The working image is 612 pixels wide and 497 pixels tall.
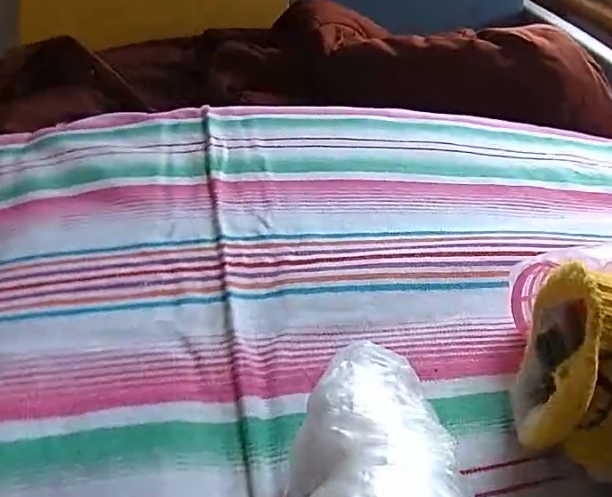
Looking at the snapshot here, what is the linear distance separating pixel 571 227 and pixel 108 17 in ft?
2.217

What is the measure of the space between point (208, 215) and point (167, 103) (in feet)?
1.287

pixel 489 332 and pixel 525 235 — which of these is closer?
pixel 489 332

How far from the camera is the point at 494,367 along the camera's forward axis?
163 mm

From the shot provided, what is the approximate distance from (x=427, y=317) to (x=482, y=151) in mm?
145

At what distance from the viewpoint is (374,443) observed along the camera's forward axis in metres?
0.094

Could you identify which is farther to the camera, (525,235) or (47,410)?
(525,235)

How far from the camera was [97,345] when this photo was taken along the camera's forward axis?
154 mm

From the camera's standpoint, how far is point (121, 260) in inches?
7.27

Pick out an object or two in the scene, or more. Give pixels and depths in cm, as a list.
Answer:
- striped tablecloth [19, 342]: 15.2 cm

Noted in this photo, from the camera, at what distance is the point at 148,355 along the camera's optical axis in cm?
15.3

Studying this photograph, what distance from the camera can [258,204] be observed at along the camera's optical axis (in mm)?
218

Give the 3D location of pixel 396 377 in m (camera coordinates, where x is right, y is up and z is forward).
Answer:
(0.020, -0.028, 0.116)

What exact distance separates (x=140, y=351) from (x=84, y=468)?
0.132 ft

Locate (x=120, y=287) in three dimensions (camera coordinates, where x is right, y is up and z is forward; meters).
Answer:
(-0.061, -0.010, 0.174)

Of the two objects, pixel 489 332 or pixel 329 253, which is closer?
pixel 489 332

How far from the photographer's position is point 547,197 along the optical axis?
0.848 feet

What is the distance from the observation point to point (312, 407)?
0.359 ft
